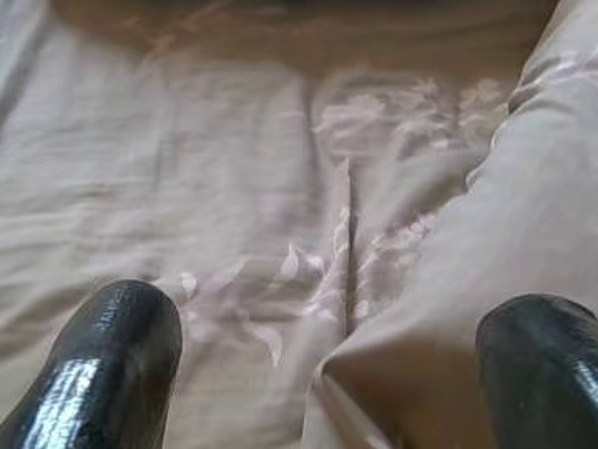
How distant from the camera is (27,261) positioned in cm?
47.5

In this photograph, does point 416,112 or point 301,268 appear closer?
point 301,268

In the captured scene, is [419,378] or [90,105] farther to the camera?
[90,105]

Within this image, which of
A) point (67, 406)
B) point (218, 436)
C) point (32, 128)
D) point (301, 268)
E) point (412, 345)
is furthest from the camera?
point (32, 128)

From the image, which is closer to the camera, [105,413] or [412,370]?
[105,413]

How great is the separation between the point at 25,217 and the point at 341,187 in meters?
0.244

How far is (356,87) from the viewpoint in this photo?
64.5 centimetres

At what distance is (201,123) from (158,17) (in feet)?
0.611

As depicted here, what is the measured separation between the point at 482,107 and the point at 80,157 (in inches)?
14.12

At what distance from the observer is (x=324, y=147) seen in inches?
22.94

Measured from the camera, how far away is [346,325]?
44.2 cm

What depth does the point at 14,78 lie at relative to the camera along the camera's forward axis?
0.636 metres

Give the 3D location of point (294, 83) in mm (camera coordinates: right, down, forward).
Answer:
(-5, -129, 646)

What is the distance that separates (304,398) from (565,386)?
336 millimetres

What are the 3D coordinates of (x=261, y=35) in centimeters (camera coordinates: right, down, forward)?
(-3.9, -18.9, 70.2)

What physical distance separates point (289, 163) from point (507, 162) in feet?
0.621

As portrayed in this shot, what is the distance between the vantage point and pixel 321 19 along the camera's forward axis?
0.721 meters

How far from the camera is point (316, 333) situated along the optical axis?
433mm

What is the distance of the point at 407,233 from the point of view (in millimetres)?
504

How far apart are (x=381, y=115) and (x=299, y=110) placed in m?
0.073

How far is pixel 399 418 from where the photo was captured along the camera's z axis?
349 mm

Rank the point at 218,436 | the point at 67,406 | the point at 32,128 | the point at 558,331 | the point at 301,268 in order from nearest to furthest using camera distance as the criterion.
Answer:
the point at 67,406 → the point at 558,331 → the point at 218,436 → the point at 301,268 → the point at 32,128

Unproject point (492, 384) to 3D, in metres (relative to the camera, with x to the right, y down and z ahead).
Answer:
(0.029, 0.024, 0.101)
